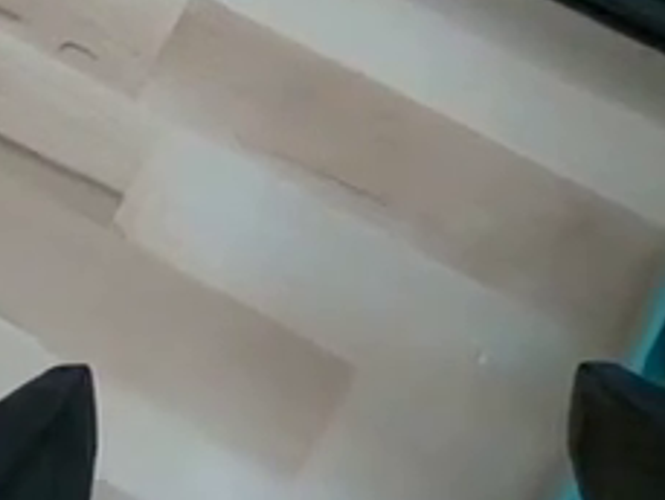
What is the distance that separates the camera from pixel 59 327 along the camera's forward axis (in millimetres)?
317

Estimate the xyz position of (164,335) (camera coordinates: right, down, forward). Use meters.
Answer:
(-0.057, 0.029, 0.316)

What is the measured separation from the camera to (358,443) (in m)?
0.31

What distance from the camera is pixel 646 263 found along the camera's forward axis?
0.32m

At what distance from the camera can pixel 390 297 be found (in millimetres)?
316

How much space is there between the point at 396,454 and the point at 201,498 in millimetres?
66

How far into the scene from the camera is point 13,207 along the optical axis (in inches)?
12.71

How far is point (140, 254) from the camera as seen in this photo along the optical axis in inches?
12.59

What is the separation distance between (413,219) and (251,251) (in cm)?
5.6

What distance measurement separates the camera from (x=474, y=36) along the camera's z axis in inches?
12.83

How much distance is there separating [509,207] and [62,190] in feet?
0.50

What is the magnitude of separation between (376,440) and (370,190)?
0.271ft

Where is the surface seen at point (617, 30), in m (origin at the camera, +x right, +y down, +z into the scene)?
(0.095, -0.074, 0.324)

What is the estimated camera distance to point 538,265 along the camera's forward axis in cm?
31.6

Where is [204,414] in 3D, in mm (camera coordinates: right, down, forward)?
(-43, 55, 313)

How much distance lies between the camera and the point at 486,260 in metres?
0.32
